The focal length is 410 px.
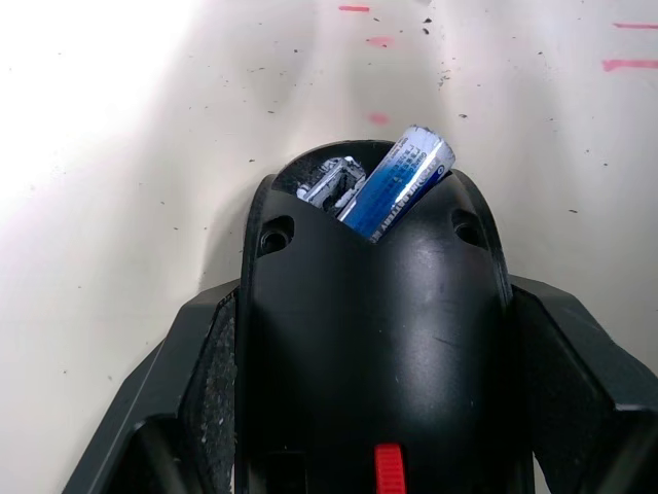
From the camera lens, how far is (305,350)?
0.077 m

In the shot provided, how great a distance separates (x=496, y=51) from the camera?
0.145 metres

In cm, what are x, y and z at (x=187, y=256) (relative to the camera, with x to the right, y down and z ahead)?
(-4.1, 0.2, 11.3)

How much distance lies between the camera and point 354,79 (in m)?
0.140

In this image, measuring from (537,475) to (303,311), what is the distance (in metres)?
0.065

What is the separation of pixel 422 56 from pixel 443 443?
0.127 m

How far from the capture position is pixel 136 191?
12.2 centimetres

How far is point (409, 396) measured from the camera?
0.074 m

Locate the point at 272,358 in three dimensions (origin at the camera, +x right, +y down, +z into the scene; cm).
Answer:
(-1.1, 2.1, 7.7)

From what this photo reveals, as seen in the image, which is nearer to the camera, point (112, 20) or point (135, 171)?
point (135, 171)

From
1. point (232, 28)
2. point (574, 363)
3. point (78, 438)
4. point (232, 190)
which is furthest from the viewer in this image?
point (232, 28)

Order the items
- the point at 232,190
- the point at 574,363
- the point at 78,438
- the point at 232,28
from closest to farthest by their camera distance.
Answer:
the point at 574,363 < the point at 78,438 < the point at 232,190 < the point at 232,28

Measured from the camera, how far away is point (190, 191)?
0.400ft

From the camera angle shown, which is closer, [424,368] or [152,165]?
[424,368]

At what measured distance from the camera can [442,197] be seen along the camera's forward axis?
91mm

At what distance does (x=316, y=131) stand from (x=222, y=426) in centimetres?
9.3

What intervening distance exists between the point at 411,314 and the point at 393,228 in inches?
0.73

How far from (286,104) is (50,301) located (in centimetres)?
9.2

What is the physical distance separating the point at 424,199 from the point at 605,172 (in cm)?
7.3

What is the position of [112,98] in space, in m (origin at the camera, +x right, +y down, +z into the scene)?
(-0.076, -0.052, 0.137)

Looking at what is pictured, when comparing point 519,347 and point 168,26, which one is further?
point 168,26

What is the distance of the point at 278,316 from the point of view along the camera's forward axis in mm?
80

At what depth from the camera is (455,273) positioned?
0.083 m
